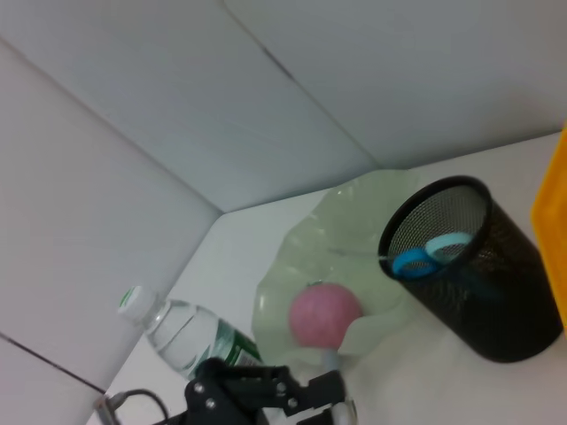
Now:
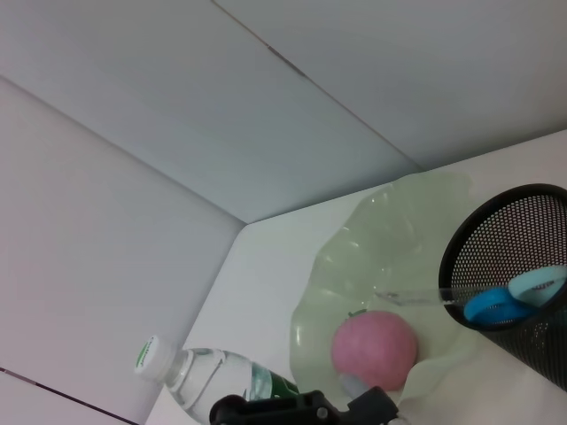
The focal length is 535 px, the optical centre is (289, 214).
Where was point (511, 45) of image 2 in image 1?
[462, 69]
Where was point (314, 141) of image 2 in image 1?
[293, 138]
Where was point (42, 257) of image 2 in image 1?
[28, 222]
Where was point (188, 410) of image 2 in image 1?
[159, 352]
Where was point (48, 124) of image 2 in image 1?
[46, 99]
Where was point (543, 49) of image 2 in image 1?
[488, 74]
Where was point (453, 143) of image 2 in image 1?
[412, 150]
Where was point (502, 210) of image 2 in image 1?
[434, 196]
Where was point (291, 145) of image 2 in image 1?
[271, 140]
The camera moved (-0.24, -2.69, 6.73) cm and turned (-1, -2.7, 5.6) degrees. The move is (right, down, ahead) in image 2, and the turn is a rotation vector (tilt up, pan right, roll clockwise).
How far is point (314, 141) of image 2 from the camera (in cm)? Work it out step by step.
In image 1: (293, 138)
Lens distortion: small
Corrected for the turn = (293, 138) rotated by (1, 2.7, -5.6) degrees = (310, 127)
Disparity in y = 127 - 141 = -14 px
Pixels from centre = 127 - 214 = -87 px
Depth = (focal length · move down - pixels from centre · move ahead) / disparity = (535 · (-2.69) - (-87) · 6.73) / (-14) = (-1439.15 - (-585.51)) / (-14) = -853.64 / (-14) = 61.0 cm
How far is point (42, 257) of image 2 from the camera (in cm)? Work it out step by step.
In image 1: (28, 222)
Lens distortion: small
Corrected for the turn = (28, 222) rotated by (1, 2.7, -5.6) degrees = (60, 236)
Disparity in y = 236 - 257 = -21 px
Pixels from centre = 236 - 214 = 22 px
Depth = (focal length · move down - pixels from centre · move ahead) / disparity = (535 · (-2.69) - 22 · 6.73) / (-21) = (-1439.15 - 148.06) / (-21) = -1587.21 / (-21) = 75.6 cm
